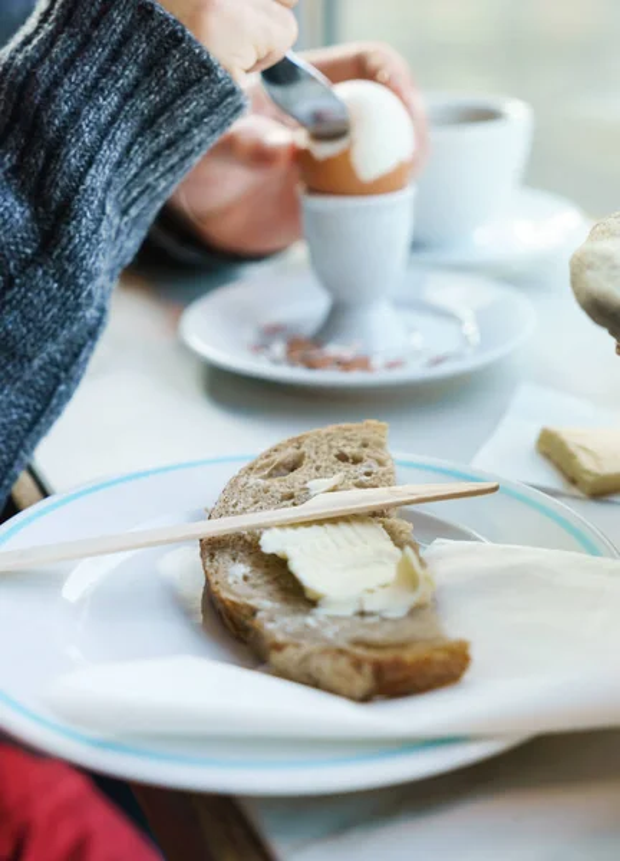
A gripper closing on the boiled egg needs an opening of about 4.9 centimeters.
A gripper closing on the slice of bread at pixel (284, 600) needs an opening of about 7.5 centimeters.
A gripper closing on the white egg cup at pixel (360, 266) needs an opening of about 3.9 centimeters.
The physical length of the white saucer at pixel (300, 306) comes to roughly 15.7 centimeters.
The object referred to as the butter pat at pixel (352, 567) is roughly 5.1 centimeters long.
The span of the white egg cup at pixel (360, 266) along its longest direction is 6.7 centimeters.
